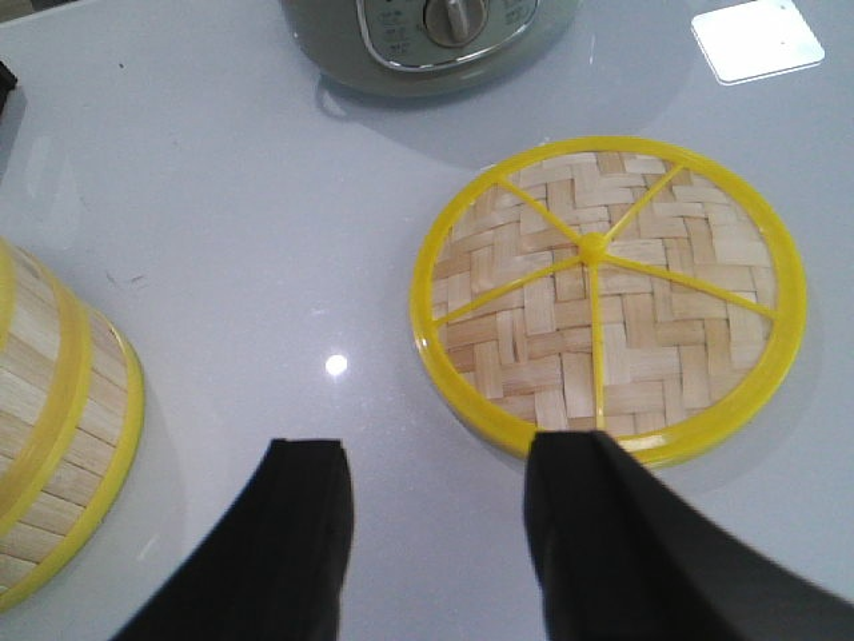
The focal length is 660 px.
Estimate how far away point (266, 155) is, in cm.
52.7
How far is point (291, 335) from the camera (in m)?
0.432
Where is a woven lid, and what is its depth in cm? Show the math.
Location: (609, 283)
Opposite edges: (412, 286), (805, 310)
Span in pixels = √((805 − 412)² + (310 − 286)²) = 394 px
Physical span ≈ 21.6 cm
Depth = focal length × physical span / span in pixels = 660 × 21.6 / 394 = 36.2 cm
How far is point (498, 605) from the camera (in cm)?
32.3
